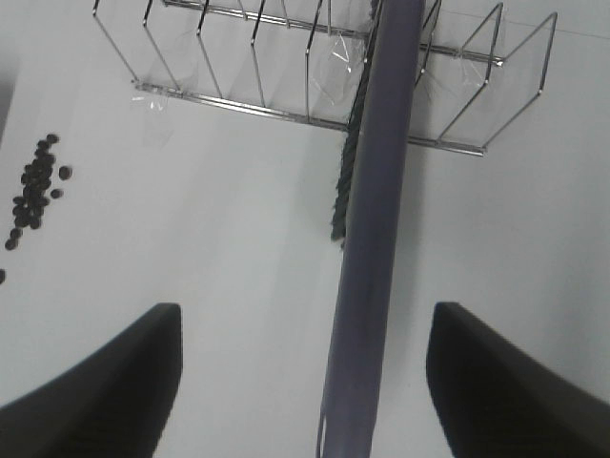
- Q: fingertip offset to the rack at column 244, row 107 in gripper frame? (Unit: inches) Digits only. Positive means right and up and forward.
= [-1.8, 0.4, 12.4]
